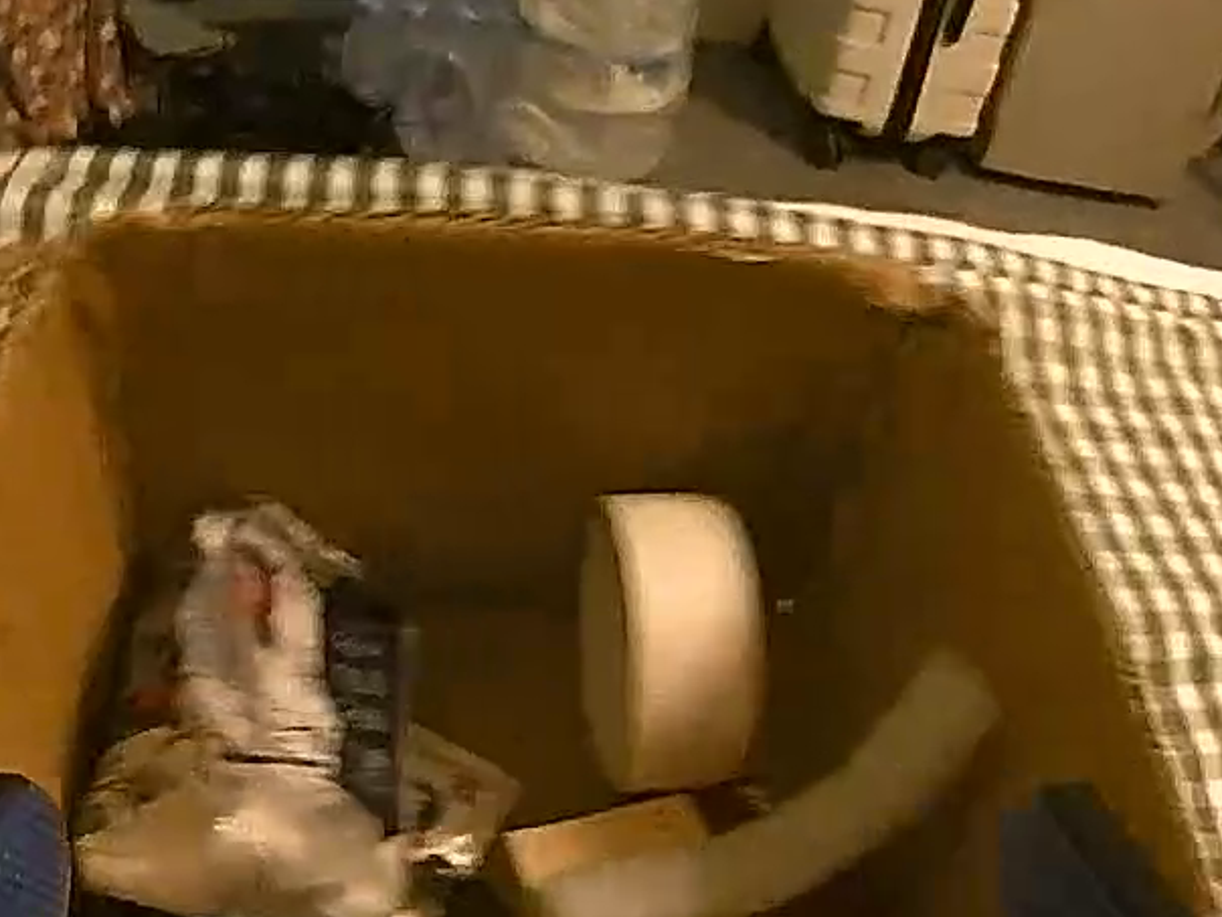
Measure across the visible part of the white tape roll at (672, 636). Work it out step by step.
True size ≈ 7.6 cm
Edge pixels: (672, 492), (672, 792)
Size in the image = 792 - 492 = 300 px
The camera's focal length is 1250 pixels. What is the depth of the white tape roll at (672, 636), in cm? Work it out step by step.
Distance from the camera = focal length × true size / size in the image = 1250 × 7.6 / 300 = 31.7 cm
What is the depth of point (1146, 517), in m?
0.453
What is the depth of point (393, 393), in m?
0.305
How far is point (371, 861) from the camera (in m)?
0.263
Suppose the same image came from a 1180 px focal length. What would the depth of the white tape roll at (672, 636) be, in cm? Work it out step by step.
Distance from the camera = focal length × true size / size in the image = 1180 × 7.6 / 300 = 29.9 cm
